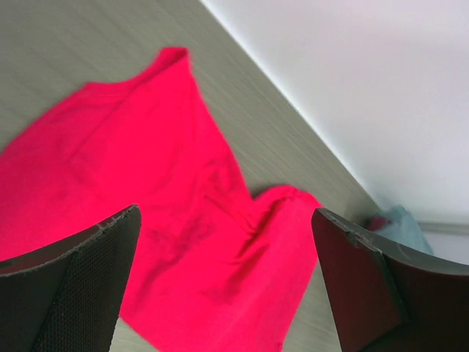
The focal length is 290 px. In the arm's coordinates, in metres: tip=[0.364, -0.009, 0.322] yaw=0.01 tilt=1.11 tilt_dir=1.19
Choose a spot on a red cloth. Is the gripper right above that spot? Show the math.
Red cloth: pixel (225, 262)
Spot straight below the gripper: (90, 208)
Offset right in the image ≈ 0.230 m
Offset up in the image ≈ -0.098 m
Image right, in the arm's axes = (cos(yaw), sin(yaw)) = (cos(0.01), sin(0.01)) = (1.000, 0.010)
Image up, in the arm's axes = (-sin(yaw), cos(yaw)) = (-0.010, 1.000)
Move = offset right · image right + offset up · image up = 0.230 · (1.000, 0.010) + (-0.098) · (-0.010, 1.000) = (0.231, -0.096) m
Goal = tip + move = (0.364, -0.009) + (0.231, -0.096) = (0.595, -0.105) m
Distance to move = √(0.231² + (-0.096)²) = 0.250 m
Lined up (within 0.02 m)? 0.250 ≥ 0.02, so no
